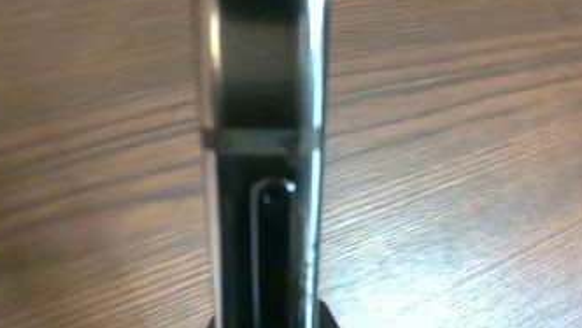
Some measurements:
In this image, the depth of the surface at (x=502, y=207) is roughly 27.2 cm.
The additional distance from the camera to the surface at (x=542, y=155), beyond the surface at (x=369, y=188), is 5.6 cm.
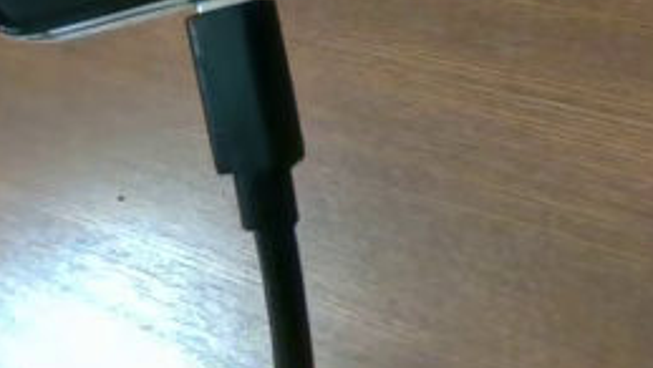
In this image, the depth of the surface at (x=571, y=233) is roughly 29.8 cm.
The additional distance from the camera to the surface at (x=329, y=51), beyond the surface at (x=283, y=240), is 24.9 cm.
